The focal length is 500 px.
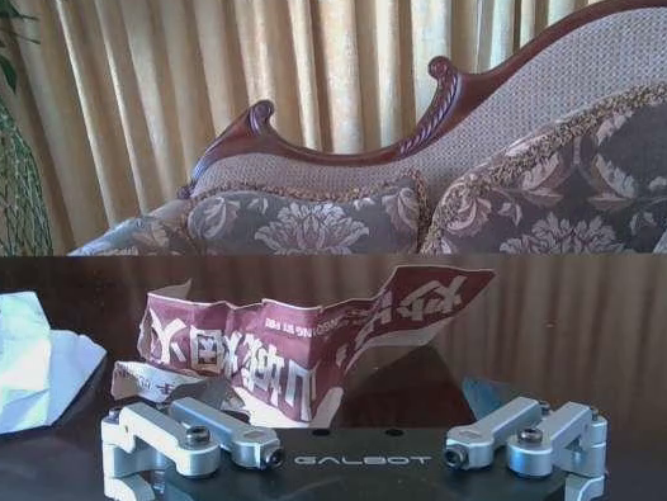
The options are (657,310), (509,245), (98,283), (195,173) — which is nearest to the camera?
(657,310)

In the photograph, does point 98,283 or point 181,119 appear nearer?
point 98,283

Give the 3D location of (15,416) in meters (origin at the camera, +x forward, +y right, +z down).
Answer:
(0.229, -0.152, 0.080)

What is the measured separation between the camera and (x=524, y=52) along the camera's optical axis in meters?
1.42

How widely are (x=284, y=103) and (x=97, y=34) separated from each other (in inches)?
35.03

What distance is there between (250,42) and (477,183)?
1.26 m

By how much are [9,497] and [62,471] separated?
0.02m

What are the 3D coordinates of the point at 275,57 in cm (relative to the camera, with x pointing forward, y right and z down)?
(205.0, -23.6, -78.7)

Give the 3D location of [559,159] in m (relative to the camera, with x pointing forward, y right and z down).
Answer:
(1.207, 0.543, -0.218)

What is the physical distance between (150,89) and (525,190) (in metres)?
1.71

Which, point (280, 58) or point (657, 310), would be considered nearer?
point (657, 310)

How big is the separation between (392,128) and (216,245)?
3.273 feet

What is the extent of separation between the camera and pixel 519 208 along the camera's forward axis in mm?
1226

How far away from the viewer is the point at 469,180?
4.208 feet

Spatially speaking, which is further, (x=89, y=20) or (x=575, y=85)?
(x=89, y=20)

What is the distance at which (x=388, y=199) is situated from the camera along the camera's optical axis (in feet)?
4.50

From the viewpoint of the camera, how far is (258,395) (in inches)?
8.57

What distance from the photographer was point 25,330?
0.24 meters

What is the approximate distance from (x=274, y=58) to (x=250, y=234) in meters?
0.98

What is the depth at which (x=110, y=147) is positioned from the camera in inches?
91.66

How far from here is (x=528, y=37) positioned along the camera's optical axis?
1.86 m

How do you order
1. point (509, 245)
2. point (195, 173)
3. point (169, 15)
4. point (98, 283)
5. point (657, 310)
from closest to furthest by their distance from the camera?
point (657, 310) < point (98, 283) < point (509, 245) < point (195, 173) < point (169, 15)

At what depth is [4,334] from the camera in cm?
24.3
